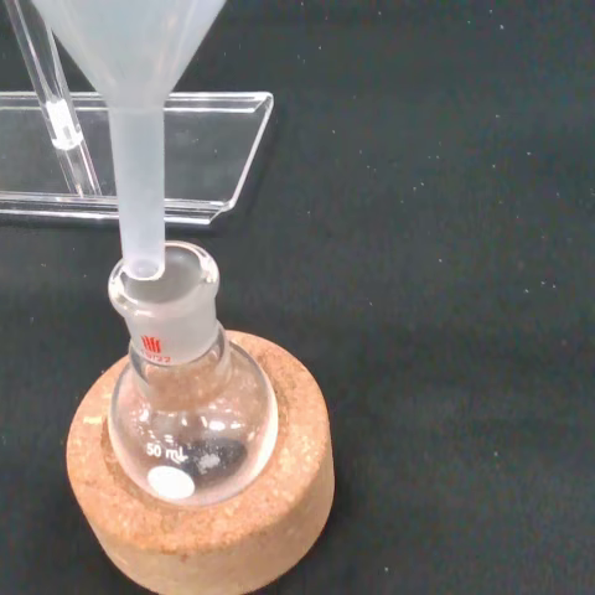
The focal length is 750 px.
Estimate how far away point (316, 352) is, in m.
0.28
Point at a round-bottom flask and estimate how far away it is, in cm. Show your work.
Position in the image: (193, 409)
Edge pixels: (110, 407), (244, 350)
Apparent size = sqrt((244 - 110)^2 + (407 - 350)^2) = 146 px
True size ≈ 4.0 cm
Depth = focal length * true size / apparent size = 750 * 4.0 / 146 = 20.5 cm
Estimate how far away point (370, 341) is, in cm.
27.5
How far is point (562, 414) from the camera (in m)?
0.24
